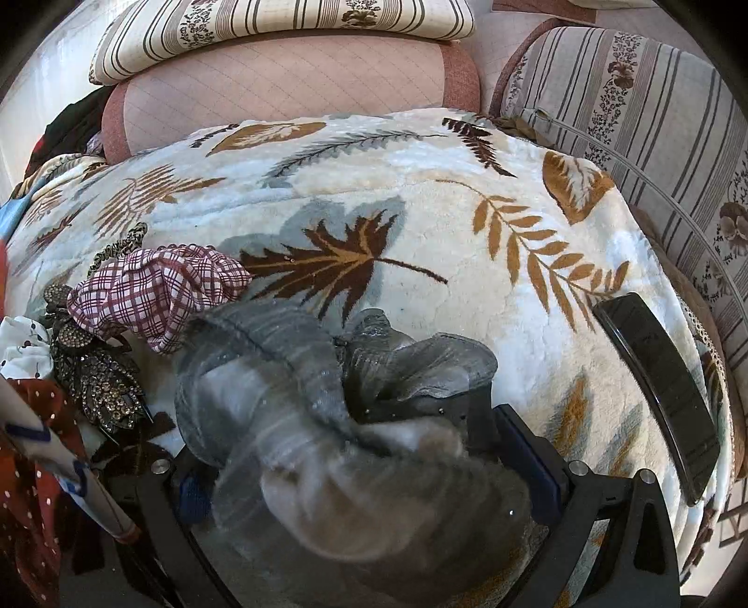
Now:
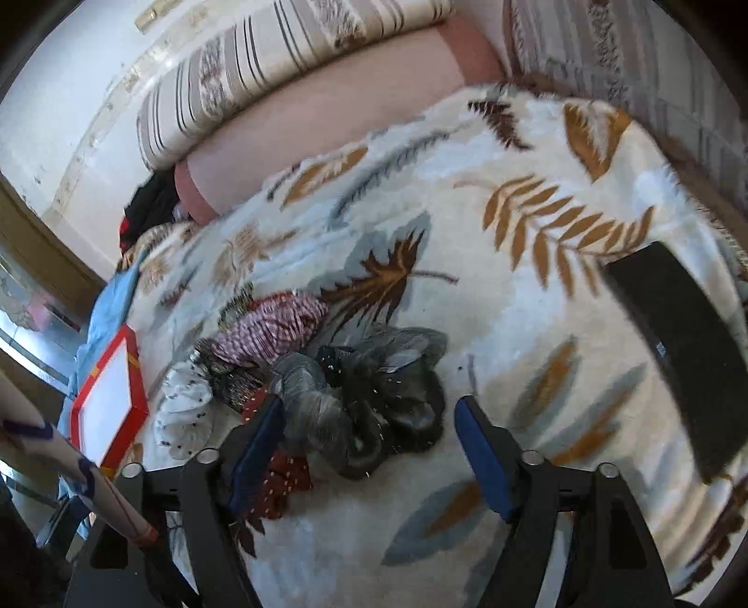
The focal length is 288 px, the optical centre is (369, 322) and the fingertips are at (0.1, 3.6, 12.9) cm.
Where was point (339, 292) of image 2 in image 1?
[269, 262]
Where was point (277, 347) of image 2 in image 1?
[172, 318]
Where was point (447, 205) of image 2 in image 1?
[427, 196]
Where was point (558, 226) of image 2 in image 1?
[547, 254]
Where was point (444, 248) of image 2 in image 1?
[425, 241]
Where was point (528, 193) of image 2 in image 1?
[515, 214]
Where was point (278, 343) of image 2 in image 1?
[177, 312]
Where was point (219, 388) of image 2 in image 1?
[64, 372]
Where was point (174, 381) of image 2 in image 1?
[4, 339]
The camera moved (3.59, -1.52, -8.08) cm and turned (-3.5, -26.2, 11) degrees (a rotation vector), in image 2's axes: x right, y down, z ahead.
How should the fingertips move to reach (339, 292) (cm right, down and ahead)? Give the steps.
Match in image 1: (269, 262)
Lens distortion: too large to triangulate
Depth ~ 24.9 cm
Right of the camera = (x - centre x) * depth / focal length = (339 - 369) * 24.9 / 288 = -2.6 cm
Down from the camera = (y - centre y) * depth / focal length = (292 - 322) * 24.9 / 288 = -2.6 cm
From the fingertips = (right, down, depth) - fingertips = (-2.6, -2.6, 24.9) - (0.1, 3.6, 12.9) = (-2.7, -6.2, 12.0) cm
Between the fingers? no
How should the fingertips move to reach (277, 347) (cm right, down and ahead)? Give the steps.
Match in image 1: (172, 318)
Lens distortion: too large to triangulate
Depth ~ 18.3 cm
Right of the camera ~ -6.1 cm
Down from the camera ~ 1.6 cm
From the fingertips = (right, down, depth) - fingertips = (-6.1, 1.6, 18.3) - (0.1, 3.6, 12.9) = (-6.2, -2.0, 5.4) cm
Between the fingers? no
